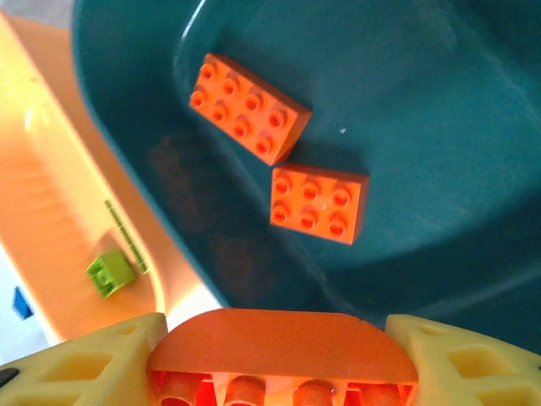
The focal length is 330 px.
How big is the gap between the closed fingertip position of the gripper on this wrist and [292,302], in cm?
9.3

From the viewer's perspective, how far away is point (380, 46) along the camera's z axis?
15.5cm

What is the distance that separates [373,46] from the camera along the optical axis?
0.157m

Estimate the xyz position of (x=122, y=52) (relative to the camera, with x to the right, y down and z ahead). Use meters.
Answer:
(-0.082, -0.085, 0.183)

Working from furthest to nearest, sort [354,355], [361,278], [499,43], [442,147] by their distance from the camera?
[361,278]
[442,147]
[499,43]
[354,355]

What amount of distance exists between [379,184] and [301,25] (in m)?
0.091

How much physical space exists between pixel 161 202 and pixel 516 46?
0.552 feet

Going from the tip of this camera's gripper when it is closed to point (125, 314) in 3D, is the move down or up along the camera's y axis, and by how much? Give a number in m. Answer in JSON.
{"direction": "down", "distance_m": 0.061}

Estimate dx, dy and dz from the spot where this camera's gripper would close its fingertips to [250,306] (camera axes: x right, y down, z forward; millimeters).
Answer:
(-11, 15, 74)

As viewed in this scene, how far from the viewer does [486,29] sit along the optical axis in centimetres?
13.4

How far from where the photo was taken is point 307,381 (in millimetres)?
64

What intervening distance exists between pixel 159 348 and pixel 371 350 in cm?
4.6

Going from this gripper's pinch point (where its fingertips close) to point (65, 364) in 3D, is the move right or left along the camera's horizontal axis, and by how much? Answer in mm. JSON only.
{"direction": "left", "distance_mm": 41}

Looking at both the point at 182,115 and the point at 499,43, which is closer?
the point at 499,43

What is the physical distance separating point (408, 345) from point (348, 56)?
0.139 metres

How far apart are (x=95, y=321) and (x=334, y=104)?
0.262 meters

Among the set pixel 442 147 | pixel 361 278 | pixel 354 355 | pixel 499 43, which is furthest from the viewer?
pixel 361 278

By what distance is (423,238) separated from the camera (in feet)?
0.560

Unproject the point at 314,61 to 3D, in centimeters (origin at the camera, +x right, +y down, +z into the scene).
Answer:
(2.3, -7.5, 17.2)

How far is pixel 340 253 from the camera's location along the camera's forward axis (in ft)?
0.637

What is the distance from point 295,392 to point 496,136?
0.139 meters

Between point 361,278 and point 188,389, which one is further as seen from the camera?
point 361,278

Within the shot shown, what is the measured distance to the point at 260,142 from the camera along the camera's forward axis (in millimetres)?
177

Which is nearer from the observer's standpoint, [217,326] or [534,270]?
[217,326]

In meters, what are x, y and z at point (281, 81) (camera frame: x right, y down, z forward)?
(0.006, -0.069, 0.183)

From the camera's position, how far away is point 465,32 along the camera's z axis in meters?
0.138

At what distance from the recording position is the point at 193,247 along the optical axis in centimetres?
16.6
